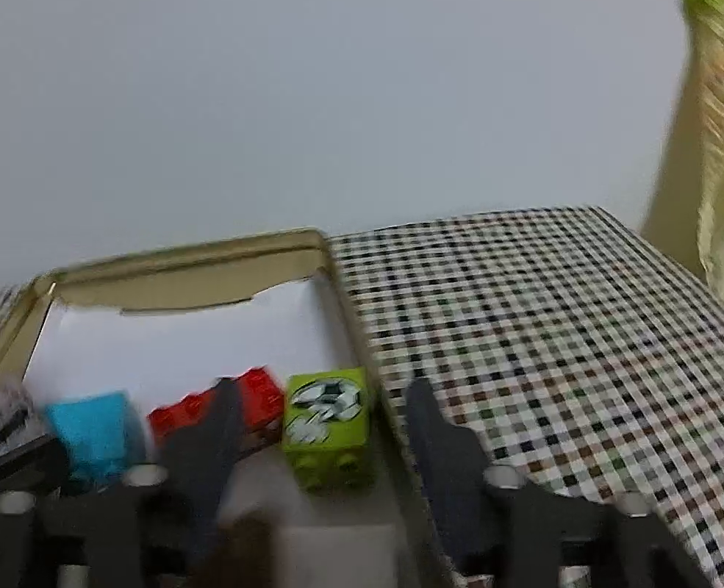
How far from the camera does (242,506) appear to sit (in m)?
0.161

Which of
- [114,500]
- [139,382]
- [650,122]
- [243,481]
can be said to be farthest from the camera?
[650,122]

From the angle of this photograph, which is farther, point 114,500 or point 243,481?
point 243,481

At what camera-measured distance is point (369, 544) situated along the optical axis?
0.435 feet

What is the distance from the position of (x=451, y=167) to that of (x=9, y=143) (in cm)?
35.4

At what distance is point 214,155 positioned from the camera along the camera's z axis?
0.995 ft

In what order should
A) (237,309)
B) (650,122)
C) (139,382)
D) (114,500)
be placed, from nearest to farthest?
1. (114,500)
2. (139,382)
3. (237,309)
4. (650,122)

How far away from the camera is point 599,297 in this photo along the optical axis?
281 millimetres

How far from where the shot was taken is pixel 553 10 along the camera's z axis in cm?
29.0

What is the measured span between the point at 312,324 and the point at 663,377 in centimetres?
20.6

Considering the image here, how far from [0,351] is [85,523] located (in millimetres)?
217

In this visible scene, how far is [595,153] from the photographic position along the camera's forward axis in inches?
14.85

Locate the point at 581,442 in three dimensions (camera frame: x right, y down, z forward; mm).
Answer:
(103, 69, 186)

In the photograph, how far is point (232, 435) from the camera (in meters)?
0.098

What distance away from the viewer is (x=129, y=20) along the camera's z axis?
9.18 inches

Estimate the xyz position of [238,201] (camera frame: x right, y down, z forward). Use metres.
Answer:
(-0.092, -0.070, 0.327)

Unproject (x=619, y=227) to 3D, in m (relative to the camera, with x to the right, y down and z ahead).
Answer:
(0.243, -0.059, 0.374)

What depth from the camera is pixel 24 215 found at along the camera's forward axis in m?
0.290

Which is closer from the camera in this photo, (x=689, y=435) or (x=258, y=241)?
(x=689, y=435)

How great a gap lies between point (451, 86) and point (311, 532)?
0.303 meters

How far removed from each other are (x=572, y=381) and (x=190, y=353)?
206 millimetres

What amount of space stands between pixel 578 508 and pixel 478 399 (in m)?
0.138

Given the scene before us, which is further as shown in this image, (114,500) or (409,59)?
(409,59)
